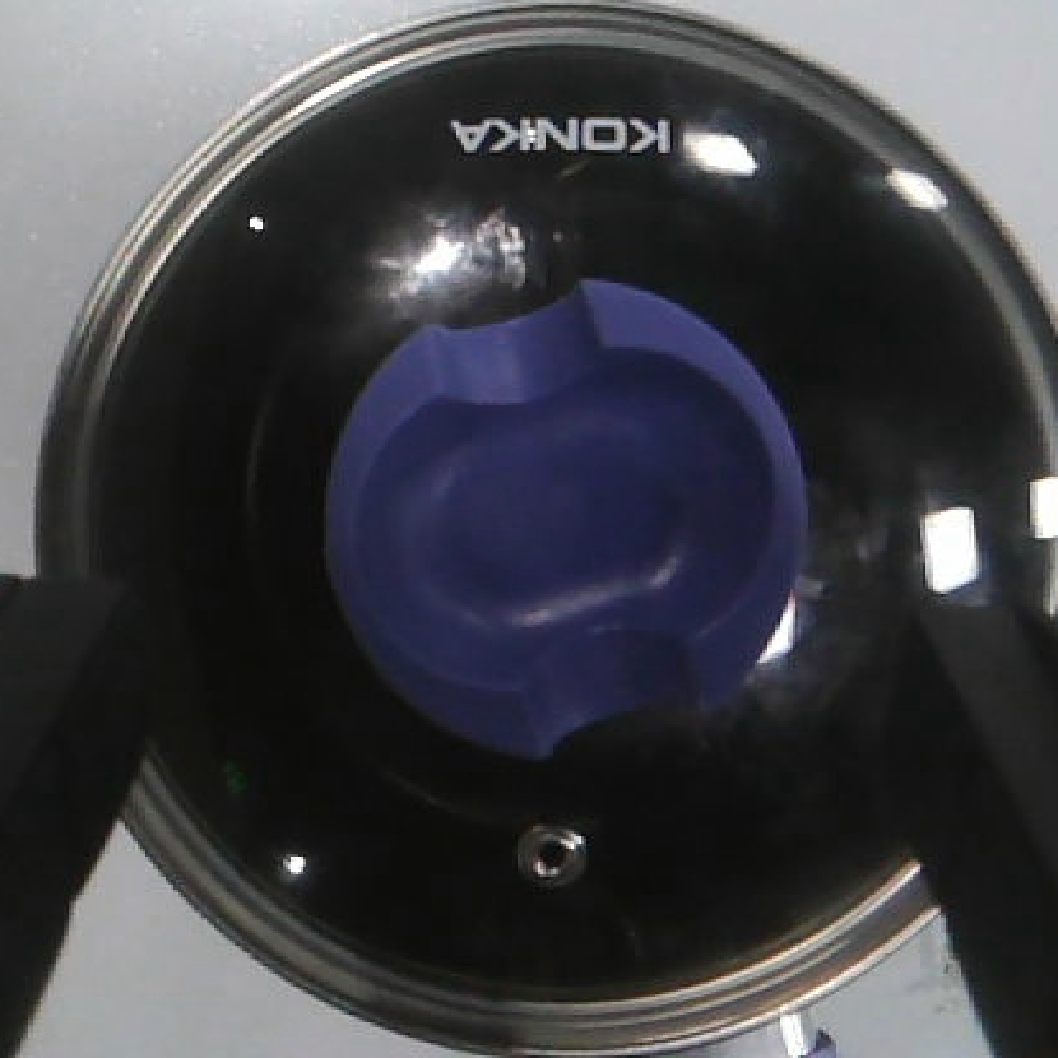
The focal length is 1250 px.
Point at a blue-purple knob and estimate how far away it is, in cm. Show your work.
Position in the image: (567, 498)
Opposite edges: (334, 586), (793, 449)
Apparent span = √((793 - 334)² + (586 - 449)²) = 479 px
Real span ≈ 6.0 cm
Distance from the camera = focal length · real span / apparent span = 1250 · 6.0 / 479 = 15.7 cm
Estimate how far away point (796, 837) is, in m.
0.19
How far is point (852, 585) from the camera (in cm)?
19.0
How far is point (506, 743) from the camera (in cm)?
15.8
